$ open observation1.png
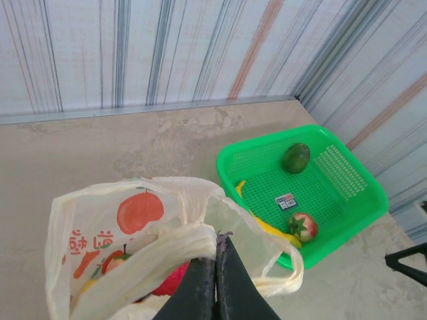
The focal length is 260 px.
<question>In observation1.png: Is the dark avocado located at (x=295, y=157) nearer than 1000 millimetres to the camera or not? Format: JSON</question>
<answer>{"value": true}</answer>
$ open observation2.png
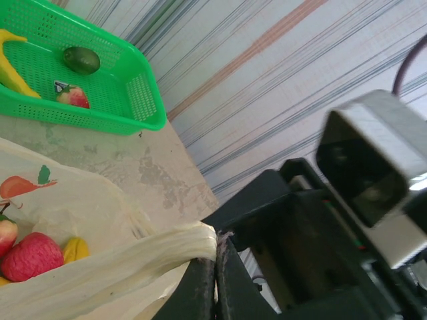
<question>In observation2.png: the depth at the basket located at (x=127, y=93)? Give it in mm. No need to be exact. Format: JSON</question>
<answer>{"value_mm": 711}</answer>
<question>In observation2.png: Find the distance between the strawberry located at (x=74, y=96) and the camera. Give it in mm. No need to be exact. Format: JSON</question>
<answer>{"value_mm": 513}</answer>
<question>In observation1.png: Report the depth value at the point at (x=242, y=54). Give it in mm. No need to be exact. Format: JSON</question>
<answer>{"value_mm": 699}</answer>
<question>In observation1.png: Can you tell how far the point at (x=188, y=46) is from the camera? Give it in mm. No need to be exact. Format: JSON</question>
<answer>{"value_mm": 606}</answer>
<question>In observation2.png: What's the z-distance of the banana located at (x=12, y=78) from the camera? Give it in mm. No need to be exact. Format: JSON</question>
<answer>{"value_mm": 452}</answer>
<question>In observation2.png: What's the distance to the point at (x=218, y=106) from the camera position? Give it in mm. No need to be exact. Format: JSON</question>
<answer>{"value_mm": 815}</answer>
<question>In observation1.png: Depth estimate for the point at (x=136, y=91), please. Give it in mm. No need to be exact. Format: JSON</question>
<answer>{"value_mm": 647}</answer>
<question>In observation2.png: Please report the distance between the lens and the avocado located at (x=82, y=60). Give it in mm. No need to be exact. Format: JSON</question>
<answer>{"value_mm": 584}</answer>
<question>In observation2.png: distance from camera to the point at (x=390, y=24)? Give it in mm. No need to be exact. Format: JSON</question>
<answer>{"value_mm": 590}</answer>
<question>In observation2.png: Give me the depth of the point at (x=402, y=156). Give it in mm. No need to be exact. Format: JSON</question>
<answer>{"value_mm": 83}</answer>
